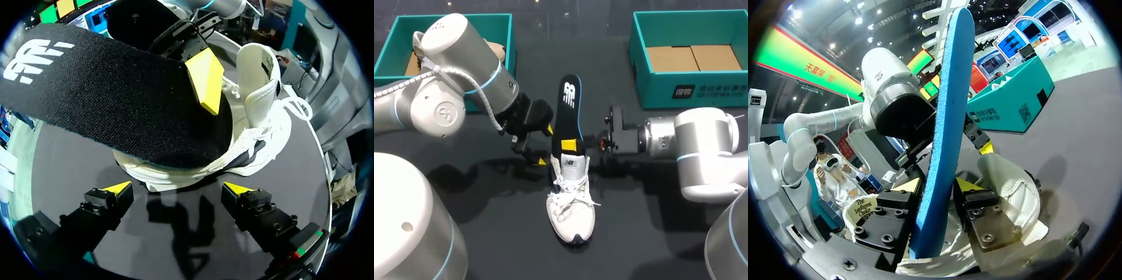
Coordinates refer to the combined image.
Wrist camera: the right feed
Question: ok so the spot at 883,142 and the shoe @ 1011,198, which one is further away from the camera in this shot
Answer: spot at 883,142

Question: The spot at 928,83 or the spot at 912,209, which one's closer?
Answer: spot at 912,209

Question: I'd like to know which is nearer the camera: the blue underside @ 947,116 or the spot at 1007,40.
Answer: blue underside @ 947,116

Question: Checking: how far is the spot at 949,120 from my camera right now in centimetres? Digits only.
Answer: 7.5

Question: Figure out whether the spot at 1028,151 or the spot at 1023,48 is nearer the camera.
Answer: spot at 1028,151

